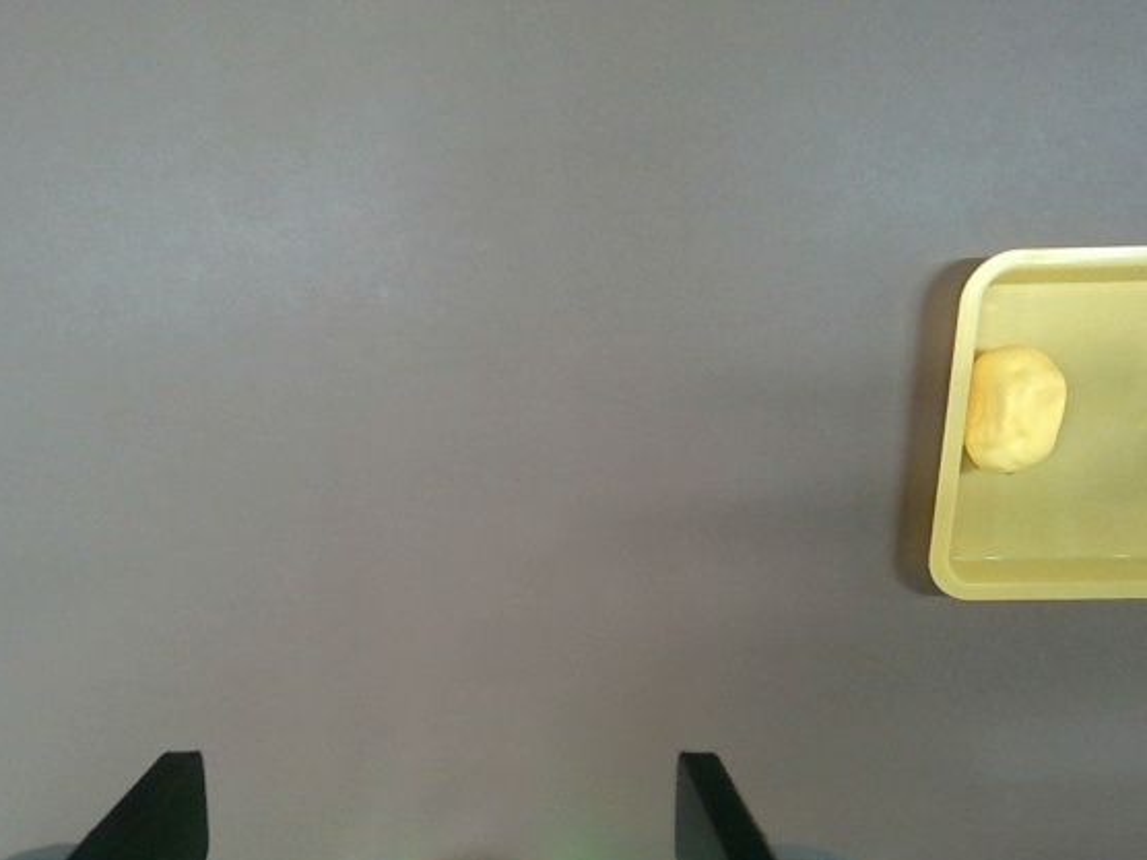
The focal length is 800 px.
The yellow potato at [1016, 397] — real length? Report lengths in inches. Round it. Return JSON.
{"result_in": 3}

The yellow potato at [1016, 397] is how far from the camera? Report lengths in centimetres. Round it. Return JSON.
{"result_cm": 56}

